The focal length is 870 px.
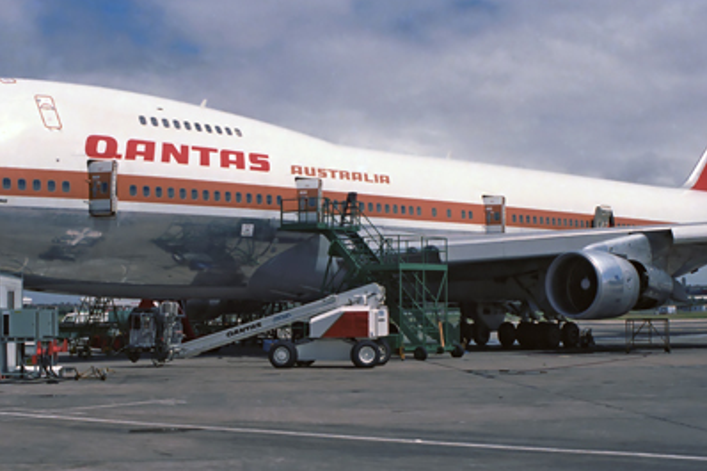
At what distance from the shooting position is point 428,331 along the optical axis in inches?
816

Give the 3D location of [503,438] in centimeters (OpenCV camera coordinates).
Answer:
(141, 191, 833)

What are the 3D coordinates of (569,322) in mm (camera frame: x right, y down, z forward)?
(6195, 2500, 25464)

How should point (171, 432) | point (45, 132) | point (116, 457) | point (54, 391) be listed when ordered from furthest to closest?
point (45, 132)
point (54, 391)
point (171, 432)
point (116, 457)

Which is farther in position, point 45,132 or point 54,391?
point 45,132

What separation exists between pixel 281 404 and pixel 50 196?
28.8ft

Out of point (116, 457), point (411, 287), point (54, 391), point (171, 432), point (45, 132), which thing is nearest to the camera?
point (116, 457)

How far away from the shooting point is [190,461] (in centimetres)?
715

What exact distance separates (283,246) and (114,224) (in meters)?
4.50

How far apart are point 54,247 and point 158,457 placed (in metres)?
11.6

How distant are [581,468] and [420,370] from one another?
9852 mm

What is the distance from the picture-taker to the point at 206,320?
97.5 ft

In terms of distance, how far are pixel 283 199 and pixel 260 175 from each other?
850mm

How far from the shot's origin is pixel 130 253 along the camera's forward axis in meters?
18.8

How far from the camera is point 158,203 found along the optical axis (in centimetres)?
1887

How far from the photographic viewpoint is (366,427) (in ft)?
29.8

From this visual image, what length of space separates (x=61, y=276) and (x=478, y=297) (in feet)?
40.8

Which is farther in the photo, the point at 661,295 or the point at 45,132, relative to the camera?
the point at 661,295

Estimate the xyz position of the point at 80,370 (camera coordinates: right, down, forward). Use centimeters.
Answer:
(-555, 275, 1748)

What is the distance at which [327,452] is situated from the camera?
7.56 m

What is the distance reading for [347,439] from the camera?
8268mm

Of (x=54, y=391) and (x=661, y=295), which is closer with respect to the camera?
(x=54, y=391)

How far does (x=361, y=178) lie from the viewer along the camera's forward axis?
2324 cm
